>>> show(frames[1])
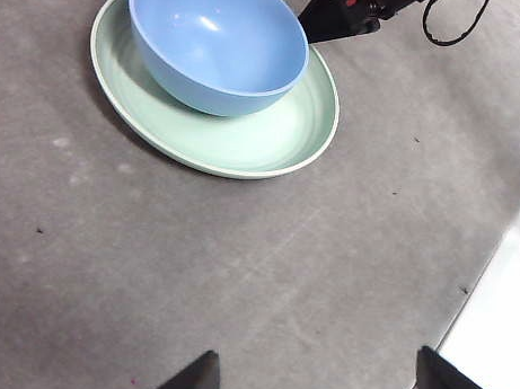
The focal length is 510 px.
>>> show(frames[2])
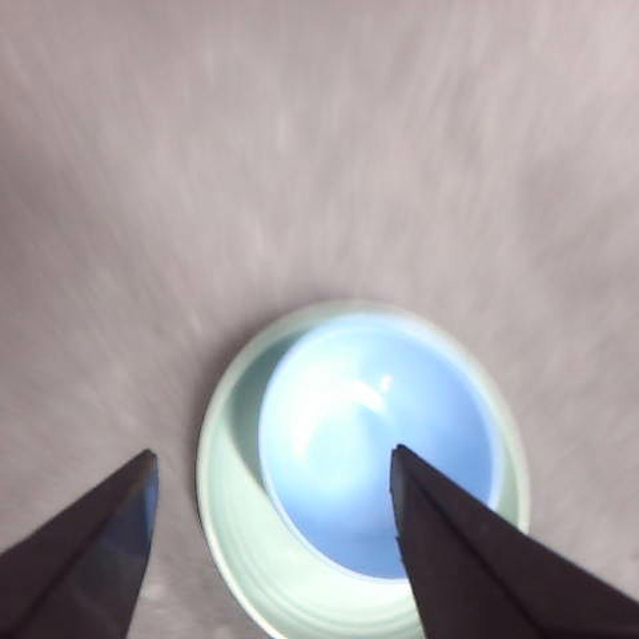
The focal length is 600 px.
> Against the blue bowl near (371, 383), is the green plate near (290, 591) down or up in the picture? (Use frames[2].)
down
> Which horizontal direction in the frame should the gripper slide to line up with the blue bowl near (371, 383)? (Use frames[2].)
right
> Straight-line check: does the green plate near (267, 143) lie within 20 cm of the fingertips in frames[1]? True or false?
false
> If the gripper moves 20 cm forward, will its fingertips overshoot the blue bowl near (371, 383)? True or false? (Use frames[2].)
false
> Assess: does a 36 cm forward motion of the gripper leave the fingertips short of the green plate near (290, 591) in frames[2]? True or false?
false
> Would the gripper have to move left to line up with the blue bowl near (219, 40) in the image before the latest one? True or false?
true
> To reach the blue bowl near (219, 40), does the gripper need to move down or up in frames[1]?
up
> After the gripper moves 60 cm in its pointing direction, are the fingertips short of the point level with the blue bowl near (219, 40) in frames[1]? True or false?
false
